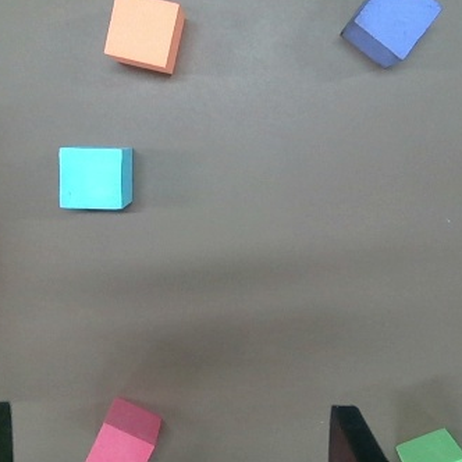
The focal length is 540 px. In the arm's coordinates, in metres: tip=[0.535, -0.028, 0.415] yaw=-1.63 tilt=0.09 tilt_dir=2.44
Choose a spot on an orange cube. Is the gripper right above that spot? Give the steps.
Orange cube: pixel (145, 22)
Where the gripper would land: (218, 209)
Offset right in the image ≈ -0.062 m
Offset up in the image ≈ 0.186 m
Image right, in the arm's axes = (cos(yaw), sin(yaw)) = (cos(-1.63), sin(-1.63)) = (-0.059, -0.998)
Image up, in the arm's axes = (-sin(yaw), cos(yaw)) = (0.998, -0.059)
Move = offset right × image right + offset up × image up = -0.062 × (-0.059, -0.998) + 0.186 × (0.998, -0.059) = (0.189, 0.051) m
New position = tip + move = (0.535, -0.028) + (0.189, 0.051) = (0.724, 0.023) m
Length of the move = √(0.189² + 0.051²) = 0.196 m
Lined up (within 0.02 m)? 0.196 ≥ 0.02, so no
